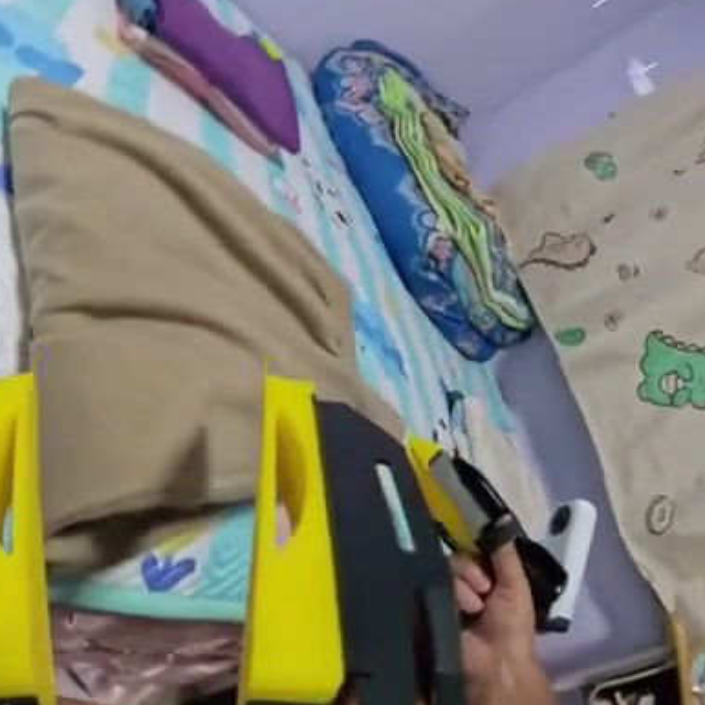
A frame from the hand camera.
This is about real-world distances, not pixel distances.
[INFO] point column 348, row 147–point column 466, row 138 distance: 0.81 meters.
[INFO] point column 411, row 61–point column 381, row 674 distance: 2.08 meters.
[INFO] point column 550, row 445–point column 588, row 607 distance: 0.44 meters.
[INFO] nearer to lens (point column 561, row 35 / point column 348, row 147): Point column 348, row 147.
